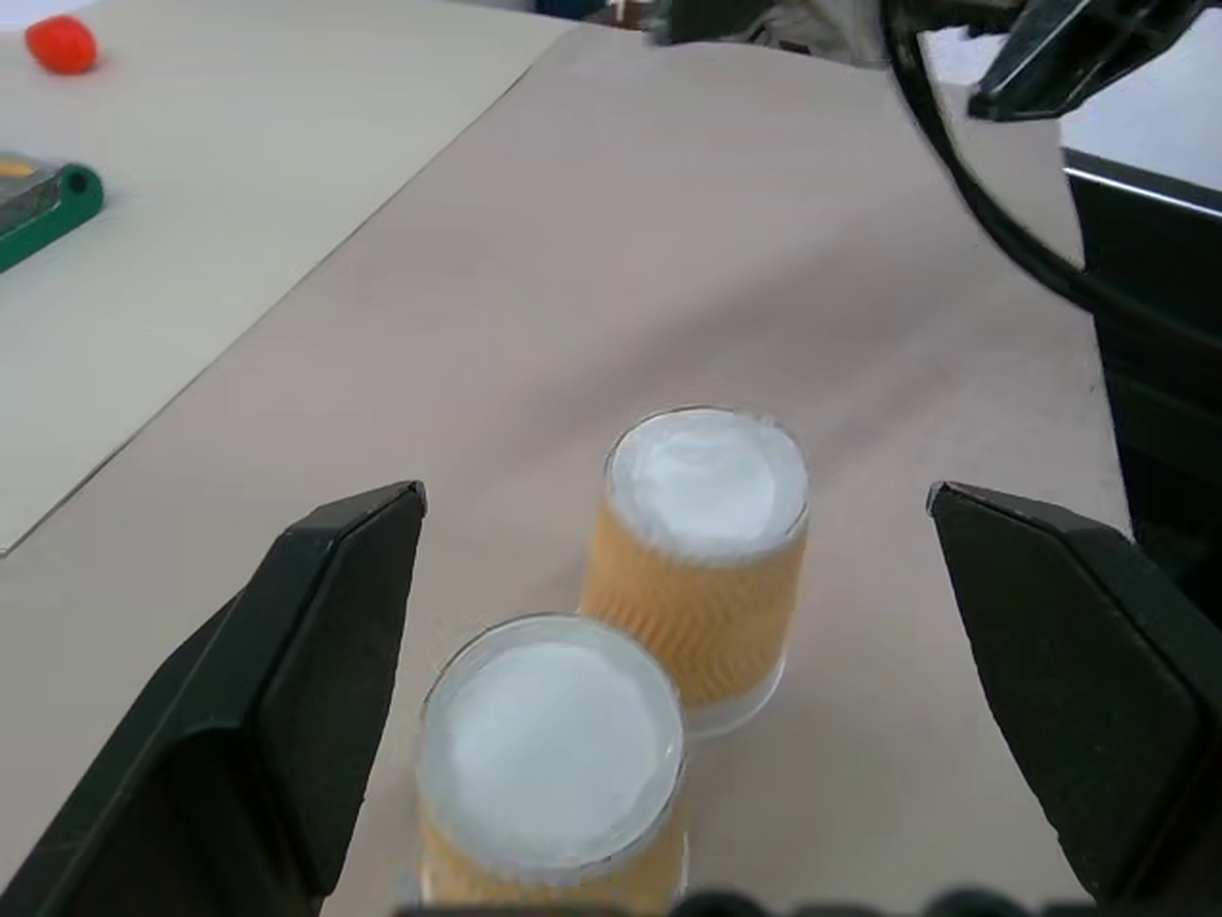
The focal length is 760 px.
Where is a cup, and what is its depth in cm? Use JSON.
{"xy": [694, 568], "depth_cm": 18.4}
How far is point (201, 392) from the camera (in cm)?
33.2
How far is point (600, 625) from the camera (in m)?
0.157
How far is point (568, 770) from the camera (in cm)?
13.5
